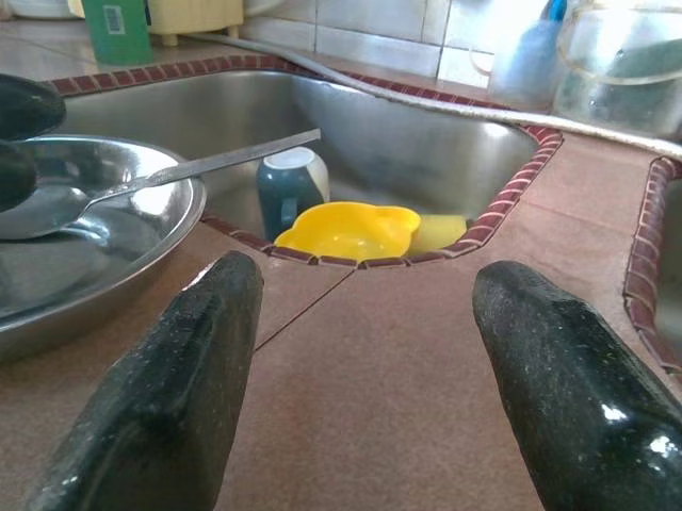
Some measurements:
Question: What is the depth value of the bowl seen at [75, 256]?
Answer: About 18.3 centimeters

Question: I want to know how far the surface at [317, 417] is from the camera.
Answer: About 12.4 centimeters

Question: Estimate depth: the surface at [455, 224].
Answer: About 47.1 centimeters

Question: For the log: distance between the bowl seen at [75, 256] and the surface at [38, 399]?
Answer: About 7.8 centimeters

Question: How far is the surface at [565, 82] from me, looking through this camera?
Answer: About 36.6 centimeters

Question: Which has the larger distance to the camera, the surface at [582, 355] or the surface at [585, 259]?
Answer: The surface at [585, 259]

Question: How far into the scene is the surface at [38, 399], counting from the camera?
Answer: About 12.3 centimeters

